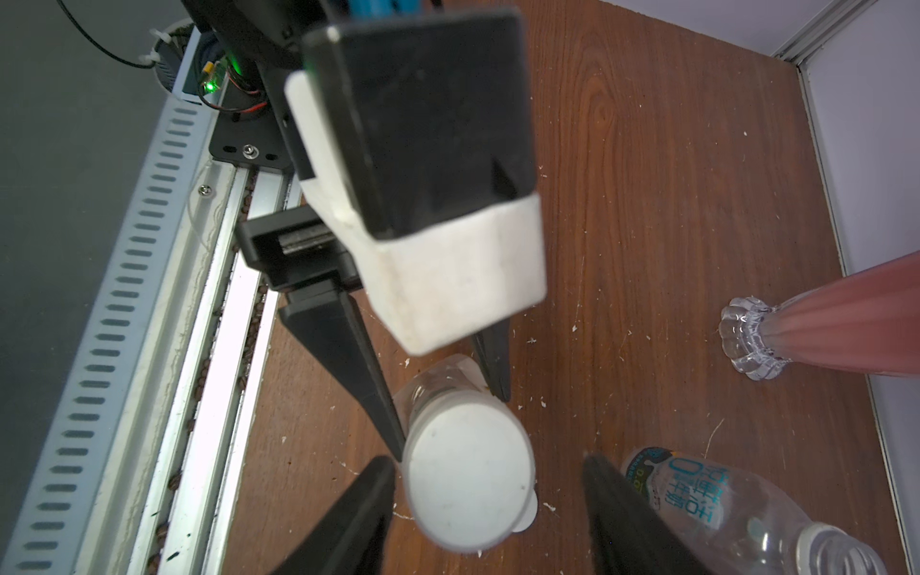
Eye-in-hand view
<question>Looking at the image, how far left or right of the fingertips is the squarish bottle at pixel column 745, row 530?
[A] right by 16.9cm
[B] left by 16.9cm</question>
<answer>A</answer>
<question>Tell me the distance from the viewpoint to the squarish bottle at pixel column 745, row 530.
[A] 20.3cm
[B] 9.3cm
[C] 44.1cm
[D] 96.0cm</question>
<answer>A</answer>
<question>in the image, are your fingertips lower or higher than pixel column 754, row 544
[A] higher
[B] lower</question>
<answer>A</answer>
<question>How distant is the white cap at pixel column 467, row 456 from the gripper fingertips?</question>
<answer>0.7cm</answer>
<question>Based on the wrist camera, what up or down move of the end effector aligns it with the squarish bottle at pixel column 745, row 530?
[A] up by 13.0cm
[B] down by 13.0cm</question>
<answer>B</answer>
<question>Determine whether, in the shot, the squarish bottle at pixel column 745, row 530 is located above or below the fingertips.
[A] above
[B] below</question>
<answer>B</answer>
